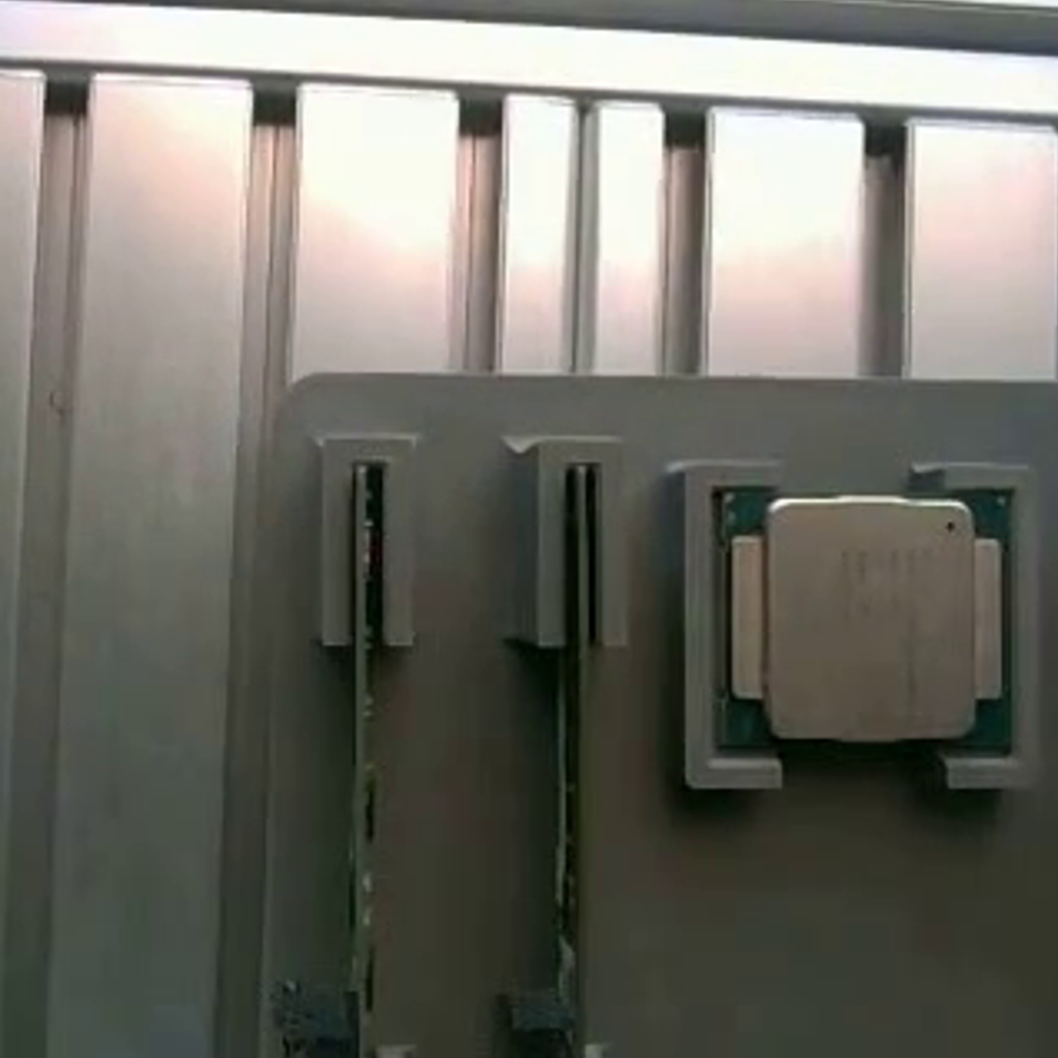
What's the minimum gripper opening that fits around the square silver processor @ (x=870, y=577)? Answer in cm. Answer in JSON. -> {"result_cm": 3.7}
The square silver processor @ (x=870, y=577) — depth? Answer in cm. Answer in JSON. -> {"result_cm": 23.1}
